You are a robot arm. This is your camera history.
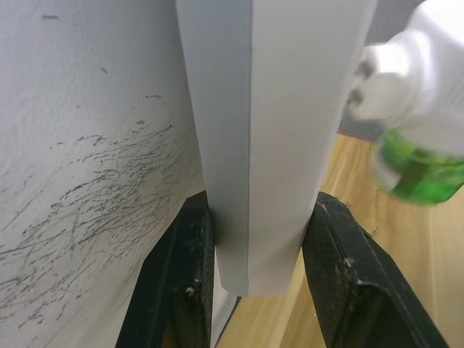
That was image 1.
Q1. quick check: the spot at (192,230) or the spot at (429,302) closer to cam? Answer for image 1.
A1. The spot at (192,230).

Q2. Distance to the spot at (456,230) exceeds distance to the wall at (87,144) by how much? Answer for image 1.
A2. 30 centimeters.

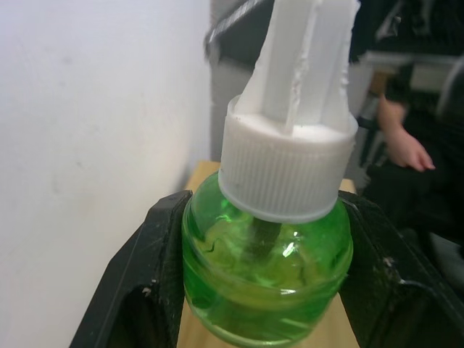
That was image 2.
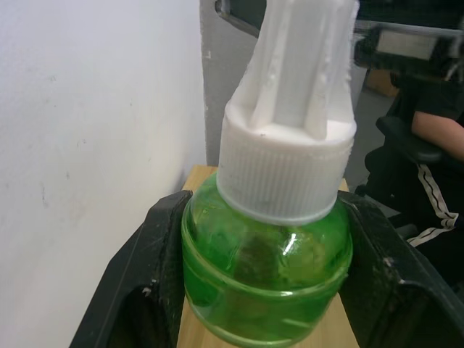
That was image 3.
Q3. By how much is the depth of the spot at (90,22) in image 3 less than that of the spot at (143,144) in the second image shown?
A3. 12 centimeters.

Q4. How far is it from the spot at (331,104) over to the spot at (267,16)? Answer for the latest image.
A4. 2 centimeters.

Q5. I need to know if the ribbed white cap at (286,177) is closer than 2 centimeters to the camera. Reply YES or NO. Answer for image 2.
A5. NO.

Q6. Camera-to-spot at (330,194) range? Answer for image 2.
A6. 6 centimeters.

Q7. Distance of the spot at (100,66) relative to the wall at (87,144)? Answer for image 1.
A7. 2 centimeters.

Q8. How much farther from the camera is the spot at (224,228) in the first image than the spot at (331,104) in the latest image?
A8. 2 centimeters.

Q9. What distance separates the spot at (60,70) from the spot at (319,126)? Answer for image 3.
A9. 23 centimeters.

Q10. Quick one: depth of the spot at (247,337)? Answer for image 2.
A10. 7 centimeters.

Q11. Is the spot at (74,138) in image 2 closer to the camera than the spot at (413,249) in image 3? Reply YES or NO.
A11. NO.

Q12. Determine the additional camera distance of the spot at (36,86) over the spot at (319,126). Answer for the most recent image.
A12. 14 centimeters.

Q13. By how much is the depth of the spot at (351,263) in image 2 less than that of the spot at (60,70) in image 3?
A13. 14 centimeters.

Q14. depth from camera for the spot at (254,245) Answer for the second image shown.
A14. 6 centimeters.

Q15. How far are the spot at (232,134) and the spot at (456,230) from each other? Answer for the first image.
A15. 44 centimeters.

